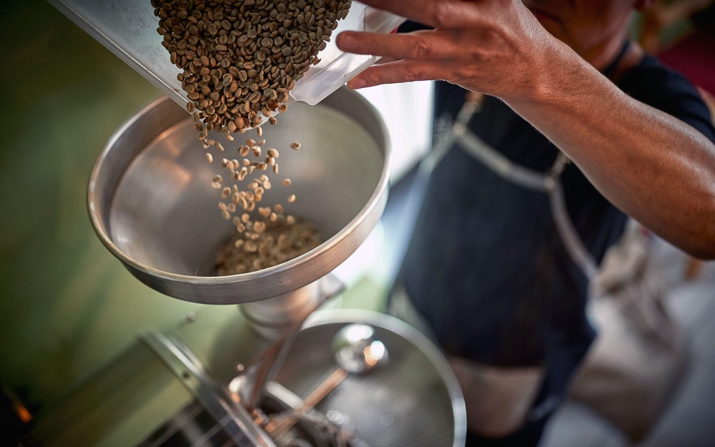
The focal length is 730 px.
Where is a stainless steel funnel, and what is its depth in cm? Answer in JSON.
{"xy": [186, 209], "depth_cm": 60.1}
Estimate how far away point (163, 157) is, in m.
0.594
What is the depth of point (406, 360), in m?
0.766
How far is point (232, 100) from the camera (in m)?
0.493
